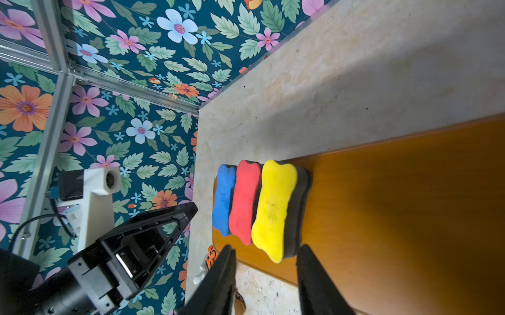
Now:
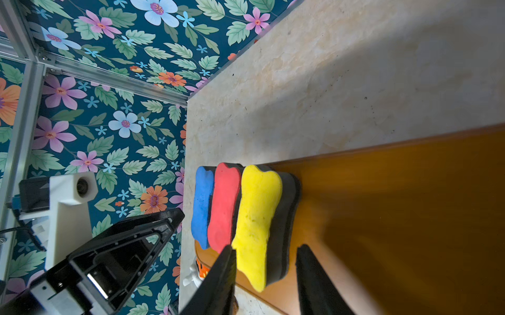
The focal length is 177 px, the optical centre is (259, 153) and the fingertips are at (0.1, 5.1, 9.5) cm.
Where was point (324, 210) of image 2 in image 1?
[332, 195]
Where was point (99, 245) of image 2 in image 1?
[125, 229]
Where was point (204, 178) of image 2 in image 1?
[226, 174]
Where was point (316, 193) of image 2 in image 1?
[325, 183]
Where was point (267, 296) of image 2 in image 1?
[283, 270]
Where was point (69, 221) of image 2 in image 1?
[98, 210]
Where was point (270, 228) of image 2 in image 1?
[287, 209]
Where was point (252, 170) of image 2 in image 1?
[271, 164]
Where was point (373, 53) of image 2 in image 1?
[373, 70]
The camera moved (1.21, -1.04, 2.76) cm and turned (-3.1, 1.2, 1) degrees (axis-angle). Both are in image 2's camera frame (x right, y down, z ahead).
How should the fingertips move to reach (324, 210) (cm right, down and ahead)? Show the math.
In image 1: (332, 195)
Lens distortion: small
Corrected for the turn = (332, 195) rotated by (3.1, -1.2, -1) degrees = (328, 183)
Parallax in y = 183 − 210 = -27 px
Pixels from centre = 183 − 153 = 30 px
Depth = (focal length × move down − pixels from centre × move ahead) ÷ parallax = (177 × (-1.04) − 30 × 2.76) ÷ (-27) = (-184.08 − 82.8) ÷ (-27) = -266.88 ÷ (-27) = 9.9 cm
Right of the camera ≈ 3.6 cm
Down from the camera ≈ 3.0 cm
From the fingertips = (right, down, depth) − fingertips = (3.6, 3.0, 9.9) − (0.1, 5.1, 9.5) = (3.5, -2.1, 0.4) cm
Between the fingers? maybe
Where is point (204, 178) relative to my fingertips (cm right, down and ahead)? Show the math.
In image 1: (226, 174)
Lens distortion: small
Corrected for the turn = (226, 174) rotated by (3.1, -1.2, -1) degrees = (223, 165)
Parallax in x = 223 − 204 = 19 px
Pixels from centre = 223 − 259 = -36 px
Depth = (focal length × move right − pixels from centre × move ahead) ÷ parallax = (177 × 1.21 − (-36) × 2.76) ÷ 19 = (214.17 − (-99.36)) ÷ 19 = 313.53 ÷ 19 = 16.5 cm
Right of the camera = (x − centre x) × depth ÷ focal length = (204 − 259) × 16.5 ÷ 177 = -5.1 cm
Down from the camera = (y − centre y) × depth ÷ focal length = (178 − 153) × 16.5 ÷ 177 = 2.3 cm
From the fingertips = (right, down, depth) − fingertips = (-5.1, 2.3, 16.5) − (0.1, 5.1, 9.5) = (-5.2, -2.8, 7.0) cm
Between the fingers? no
